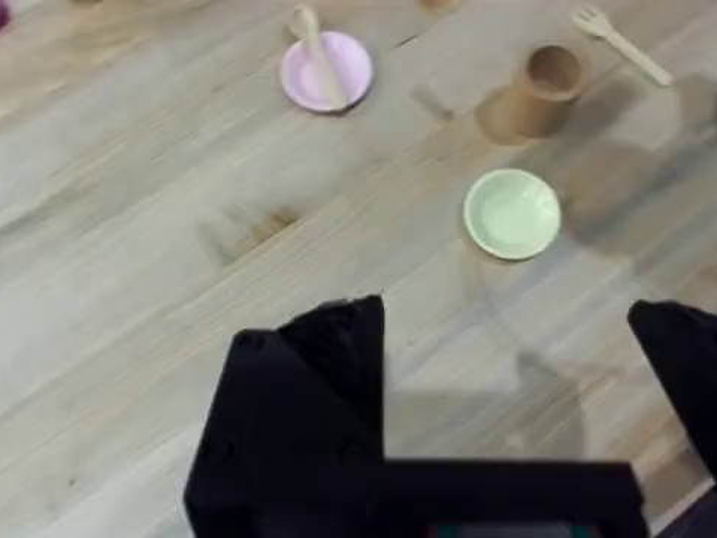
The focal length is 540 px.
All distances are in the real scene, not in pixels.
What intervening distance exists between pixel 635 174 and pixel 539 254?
0.115 metres

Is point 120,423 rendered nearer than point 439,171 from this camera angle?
Yes

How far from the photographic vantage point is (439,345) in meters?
0.428

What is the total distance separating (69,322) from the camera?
17.39 inches

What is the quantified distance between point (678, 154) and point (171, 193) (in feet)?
1.445

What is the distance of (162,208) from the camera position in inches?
18.31

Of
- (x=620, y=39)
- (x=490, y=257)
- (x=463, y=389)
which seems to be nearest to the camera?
(x=463, y=389)

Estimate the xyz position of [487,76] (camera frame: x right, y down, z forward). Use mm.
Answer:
(117, -174, 489)

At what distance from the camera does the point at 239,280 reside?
446 millimetres

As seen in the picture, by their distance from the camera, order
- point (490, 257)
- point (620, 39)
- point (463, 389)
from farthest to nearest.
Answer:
1. point (620, 39)
2. point (490, 257)
3. point (463, 389)

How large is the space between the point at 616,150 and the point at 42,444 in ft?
1.708

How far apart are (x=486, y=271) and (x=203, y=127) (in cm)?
27.4

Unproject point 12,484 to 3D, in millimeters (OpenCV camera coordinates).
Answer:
(-253, 158, 410)

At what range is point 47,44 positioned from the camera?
1.675 feet

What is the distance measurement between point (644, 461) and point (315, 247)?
30.4cm

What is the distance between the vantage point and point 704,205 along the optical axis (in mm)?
452

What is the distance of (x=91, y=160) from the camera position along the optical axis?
1.571ft

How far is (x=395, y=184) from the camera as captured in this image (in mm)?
465

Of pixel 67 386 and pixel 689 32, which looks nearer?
pixel 67 386

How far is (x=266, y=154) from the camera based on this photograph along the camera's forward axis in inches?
18.72

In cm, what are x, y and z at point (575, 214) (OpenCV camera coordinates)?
(18.4, -4.6, 45.3)

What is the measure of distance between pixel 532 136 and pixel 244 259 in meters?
0.269

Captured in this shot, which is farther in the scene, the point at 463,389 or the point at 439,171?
the point at 439,171
